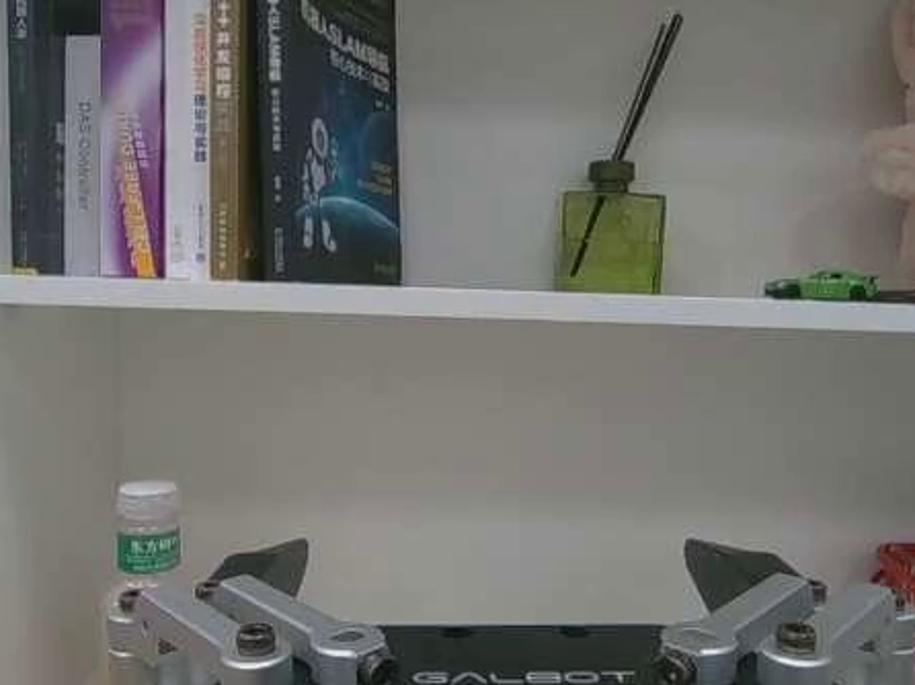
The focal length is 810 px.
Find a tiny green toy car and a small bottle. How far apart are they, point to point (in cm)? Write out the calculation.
Tiny green toy car: at (829, 286), depth ≈ 59.7 cm
Small bottle: at (610, 226), depth ≈ 70.7 cm
Difference across the image ≈ 15.6 cm
Depth difference = 70.7 - 59.7 = 11.0 cm
Distance = √(difference across the image² + depth difference²) = √(15.6² + 11.0²) = 19.1 cm
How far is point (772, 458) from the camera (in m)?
0.772
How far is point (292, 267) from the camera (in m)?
0.552
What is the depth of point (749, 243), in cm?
75.2
